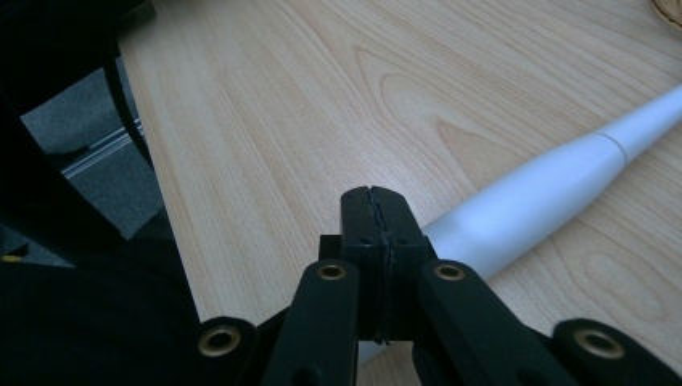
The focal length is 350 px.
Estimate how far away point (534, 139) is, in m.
0.142
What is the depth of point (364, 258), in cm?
8.0
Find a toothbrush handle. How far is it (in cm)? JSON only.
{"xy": [546, 193], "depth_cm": 11.4}
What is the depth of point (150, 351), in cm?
17.0
